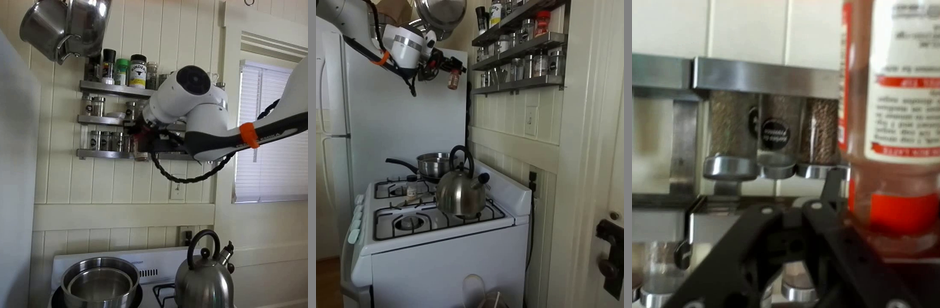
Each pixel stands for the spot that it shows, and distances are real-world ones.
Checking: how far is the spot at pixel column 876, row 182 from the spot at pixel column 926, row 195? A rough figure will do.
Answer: Straight line: 19 mm.
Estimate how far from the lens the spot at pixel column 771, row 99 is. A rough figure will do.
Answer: It's about 282 mm away.
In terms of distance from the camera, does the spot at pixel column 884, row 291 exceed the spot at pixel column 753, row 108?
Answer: no
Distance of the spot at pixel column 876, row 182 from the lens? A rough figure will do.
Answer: I'd say 109 mm.
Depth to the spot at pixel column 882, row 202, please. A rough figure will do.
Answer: Somewhere near 110 mm.
